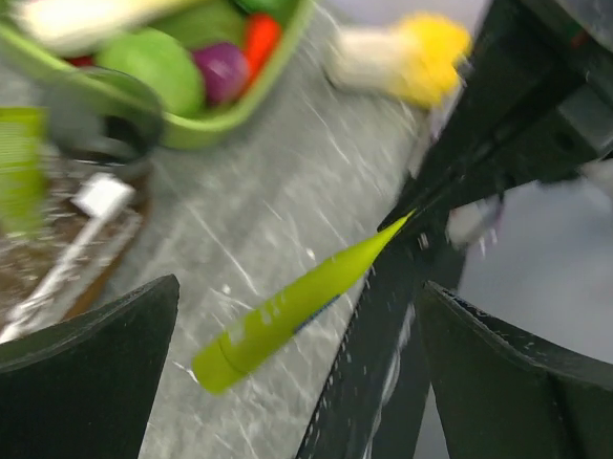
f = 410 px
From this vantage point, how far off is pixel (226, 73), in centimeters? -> 43.6
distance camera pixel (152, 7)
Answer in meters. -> 0.400
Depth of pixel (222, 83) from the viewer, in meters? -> 0.437
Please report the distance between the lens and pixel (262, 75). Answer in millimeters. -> 436
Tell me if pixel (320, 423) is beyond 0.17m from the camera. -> yes
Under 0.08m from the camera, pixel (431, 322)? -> no
